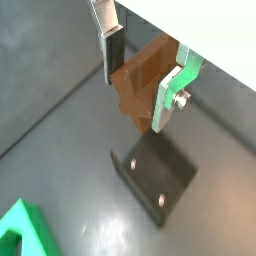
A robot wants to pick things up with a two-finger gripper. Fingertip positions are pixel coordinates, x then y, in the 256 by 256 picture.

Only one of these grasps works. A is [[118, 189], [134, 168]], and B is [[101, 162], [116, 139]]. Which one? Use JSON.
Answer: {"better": "A", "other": "slips"}

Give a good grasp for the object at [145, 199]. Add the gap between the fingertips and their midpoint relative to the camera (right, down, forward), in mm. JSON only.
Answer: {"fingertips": [[129, 198], [140, 182]], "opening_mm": 30, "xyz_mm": [19, 84, 286]}

